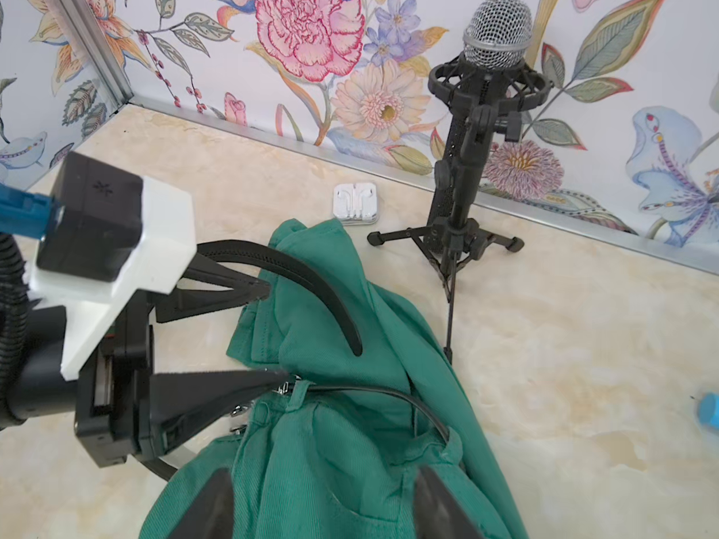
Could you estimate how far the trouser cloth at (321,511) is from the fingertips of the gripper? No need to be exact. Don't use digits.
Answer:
seven inches
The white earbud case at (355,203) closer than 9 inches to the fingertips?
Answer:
nope
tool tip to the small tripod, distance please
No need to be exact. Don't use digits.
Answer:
ten inches
